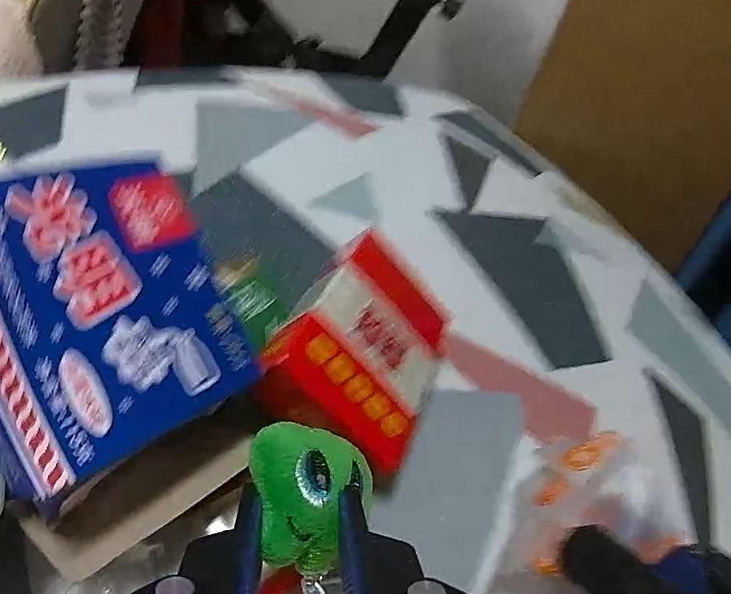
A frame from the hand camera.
[request] Let me know the depth of the point at <407, 53>. Give it in cm.
[reply] Roughly 111.6 cm.
[request] How far into the scene is the point at <336, 45>, counting from the camera? Give it in cm.
[reply] Roughly 115.5 cm.
[request] Compare the depth of the point at <81, 254> and the point at <289, 102>; which is closer to the camera?
[reply] The point at <81, 254>.
